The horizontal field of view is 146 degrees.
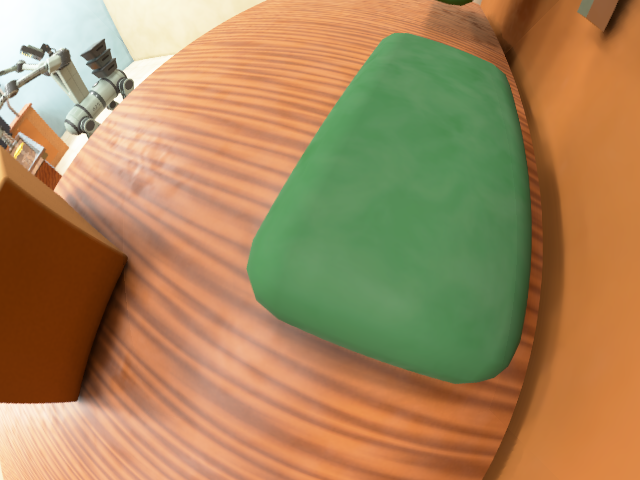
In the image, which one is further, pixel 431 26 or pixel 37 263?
pixel 431 26

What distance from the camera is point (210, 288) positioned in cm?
22.0

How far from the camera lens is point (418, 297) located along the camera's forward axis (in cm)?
12.7

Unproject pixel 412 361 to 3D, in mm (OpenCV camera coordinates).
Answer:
(55, 73, 131)

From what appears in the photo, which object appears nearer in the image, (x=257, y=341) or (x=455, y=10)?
(x=257, y=341)

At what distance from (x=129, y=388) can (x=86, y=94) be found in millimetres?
1883

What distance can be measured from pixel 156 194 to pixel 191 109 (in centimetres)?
16.5

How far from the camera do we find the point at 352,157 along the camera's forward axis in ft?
0.54

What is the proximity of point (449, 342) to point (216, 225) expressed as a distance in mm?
231

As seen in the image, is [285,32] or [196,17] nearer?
[285,32]

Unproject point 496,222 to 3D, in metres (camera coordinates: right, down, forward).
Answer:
(0.121, -0.012, 0.142)

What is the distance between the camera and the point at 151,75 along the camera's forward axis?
0.41 m

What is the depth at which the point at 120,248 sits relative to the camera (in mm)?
241

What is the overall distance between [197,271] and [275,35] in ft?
1.75

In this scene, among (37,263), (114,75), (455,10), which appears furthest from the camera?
(114,75)

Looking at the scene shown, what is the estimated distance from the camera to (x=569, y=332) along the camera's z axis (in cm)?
17.8

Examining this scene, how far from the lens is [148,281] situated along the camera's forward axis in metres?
0.22

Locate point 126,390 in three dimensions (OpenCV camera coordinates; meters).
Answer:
(-0.207, 0.161, 0.177)

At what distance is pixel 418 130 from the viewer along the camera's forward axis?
0.17 meters

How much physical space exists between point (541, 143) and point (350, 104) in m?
0.45

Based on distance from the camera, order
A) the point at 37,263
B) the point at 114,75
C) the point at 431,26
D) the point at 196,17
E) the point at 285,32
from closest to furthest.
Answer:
the point at 37,263 → the point at 285,32 → the point at 431,26 → the point at 114,75 → the point at 196,17

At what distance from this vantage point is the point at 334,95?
31.9cm

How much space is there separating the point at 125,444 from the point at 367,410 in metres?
0.27
